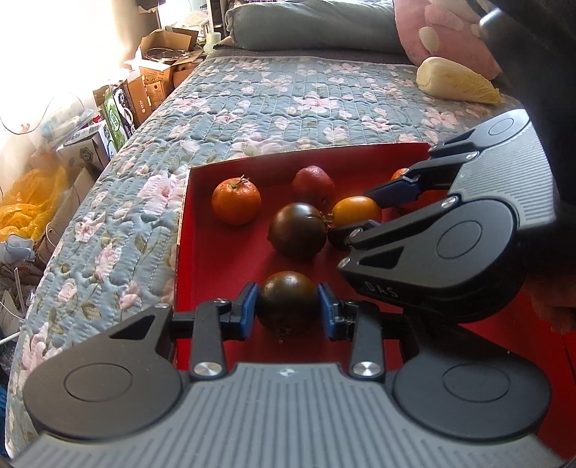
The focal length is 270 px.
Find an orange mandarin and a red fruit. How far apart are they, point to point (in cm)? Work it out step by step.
Orange mandarin: at (235, 199), depth ~ 19.7 cm
Red fruit: at (311, 181), depth ~ 20.9 cm
Gap across the image ~ 6.0 cm
Depth gap = 20.9 - 19.7 = 1.2 cm
Straight-line distance = sqrt(gap across the image**2 + depth gap**2) = sqrt(6.0**2 + 1.2**2) = 6.1 cm
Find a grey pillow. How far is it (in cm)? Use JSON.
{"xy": [309, 25], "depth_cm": 53.9}
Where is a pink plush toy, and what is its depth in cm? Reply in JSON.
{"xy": [442, 32], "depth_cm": 42.4}
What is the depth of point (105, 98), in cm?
94.6
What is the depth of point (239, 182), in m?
0.202
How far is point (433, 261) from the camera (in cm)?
7.8
